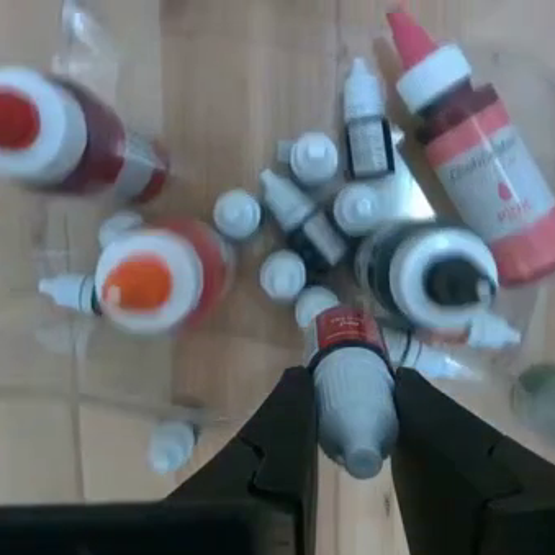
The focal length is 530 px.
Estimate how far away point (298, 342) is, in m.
0.24
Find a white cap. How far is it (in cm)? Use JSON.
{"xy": [238, 210], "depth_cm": 19.2}
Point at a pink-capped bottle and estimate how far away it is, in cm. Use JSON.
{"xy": [478, 154], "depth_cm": 19.9}
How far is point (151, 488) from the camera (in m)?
0.25
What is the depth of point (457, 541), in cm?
6.5
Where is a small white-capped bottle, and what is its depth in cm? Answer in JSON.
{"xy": [369, 131], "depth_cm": 21.3}
